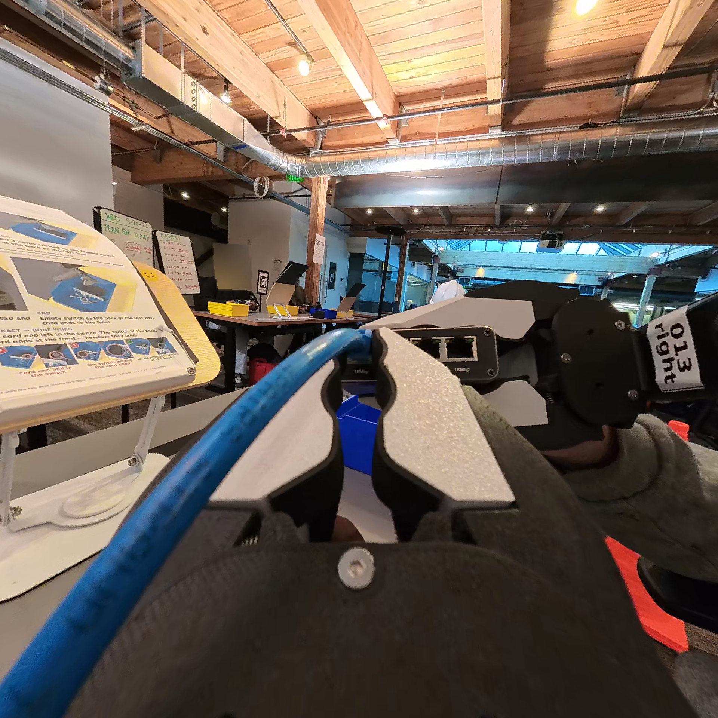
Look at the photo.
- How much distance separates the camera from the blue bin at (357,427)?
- 0.51 m
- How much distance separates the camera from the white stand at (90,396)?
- 0.32 m
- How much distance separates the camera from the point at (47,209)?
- 0.51 m
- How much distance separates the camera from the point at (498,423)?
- 0.08 m
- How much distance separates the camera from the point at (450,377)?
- 0.10 m
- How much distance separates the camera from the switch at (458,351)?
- 0.16 m
